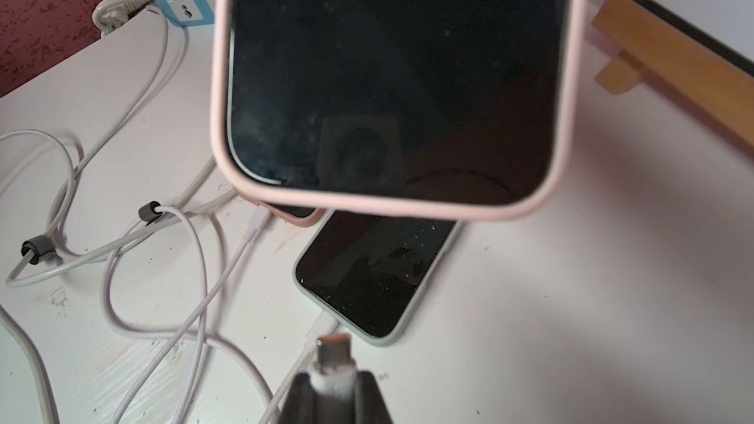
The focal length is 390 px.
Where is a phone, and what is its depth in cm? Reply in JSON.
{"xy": [399, 17], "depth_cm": 7.8}
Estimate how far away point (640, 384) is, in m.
0.173
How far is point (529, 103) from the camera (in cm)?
7.4
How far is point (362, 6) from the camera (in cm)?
7.9
